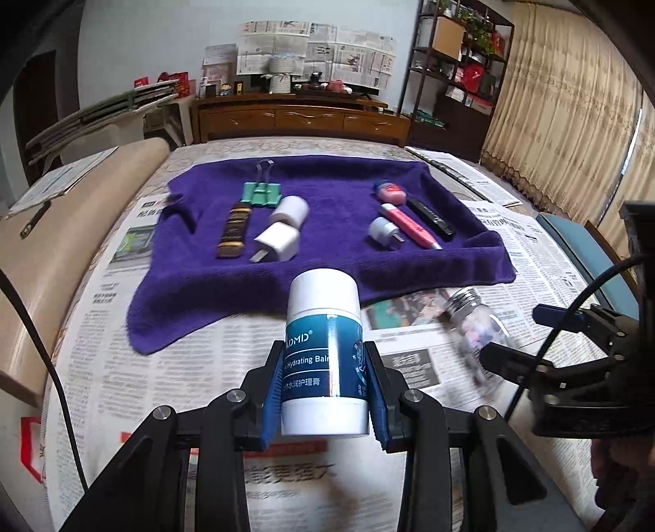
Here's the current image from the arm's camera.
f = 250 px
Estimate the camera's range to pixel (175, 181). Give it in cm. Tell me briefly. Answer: In this image, the depth of pixel (175, 181) is roughly 25.3 cm.
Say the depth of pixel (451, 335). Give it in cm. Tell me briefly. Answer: The depth of pixel (451, 335) is 18.6 cm.
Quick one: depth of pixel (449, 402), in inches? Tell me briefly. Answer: Along the camera's viewing axis, pixel (449, 402) is 5.8 in out.
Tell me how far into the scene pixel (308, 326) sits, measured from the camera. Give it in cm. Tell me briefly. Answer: From the viewpoint of this photo, pixel (308, 326) is 9.9 cm away.
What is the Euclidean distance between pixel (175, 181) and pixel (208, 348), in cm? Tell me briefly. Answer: From pixel (175, 181) to pixel (208, 348) it is 22.2 cm.
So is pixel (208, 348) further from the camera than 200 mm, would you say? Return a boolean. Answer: False
